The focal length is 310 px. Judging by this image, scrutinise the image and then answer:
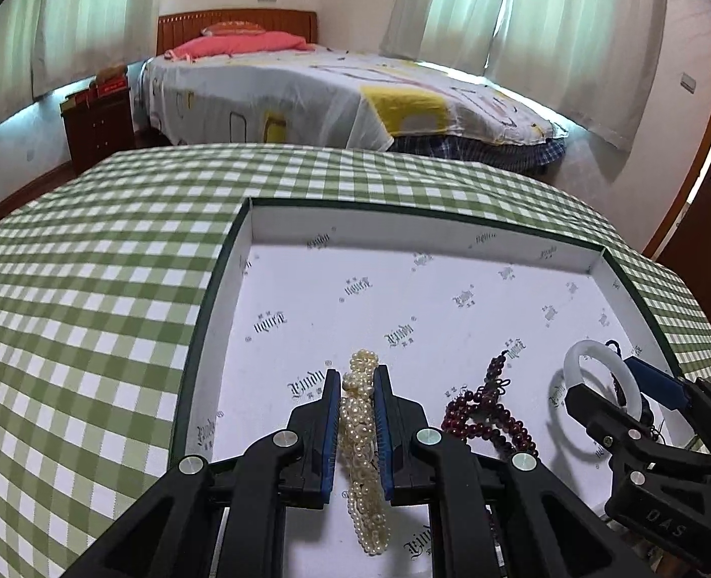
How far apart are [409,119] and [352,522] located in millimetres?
562

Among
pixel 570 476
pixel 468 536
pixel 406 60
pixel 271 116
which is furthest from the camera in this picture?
pixel 406 60

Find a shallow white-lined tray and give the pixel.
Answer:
[227,277]

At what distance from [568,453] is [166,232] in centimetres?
31.8

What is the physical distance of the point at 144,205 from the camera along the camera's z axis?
236mm

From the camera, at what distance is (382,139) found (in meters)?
0.43

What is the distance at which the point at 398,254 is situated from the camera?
0.22m

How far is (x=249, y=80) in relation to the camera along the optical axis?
1.885ft

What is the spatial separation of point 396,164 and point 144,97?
6.420 feet

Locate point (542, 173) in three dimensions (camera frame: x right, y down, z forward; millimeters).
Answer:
(1050, -661, 1429)

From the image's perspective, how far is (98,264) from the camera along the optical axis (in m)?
0.18

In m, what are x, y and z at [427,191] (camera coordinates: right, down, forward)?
(0.073, -0.099, 0.298)

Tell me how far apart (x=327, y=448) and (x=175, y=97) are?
140.1 cm

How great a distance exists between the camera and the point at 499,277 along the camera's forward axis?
0.738 feet

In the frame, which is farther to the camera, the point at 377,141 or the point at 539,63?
the point at 539,63

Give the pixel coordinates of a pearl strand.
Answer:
[361, 433]

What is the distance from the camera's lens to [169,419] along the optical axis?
0.12m

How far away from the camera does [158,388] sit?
5.05 inches
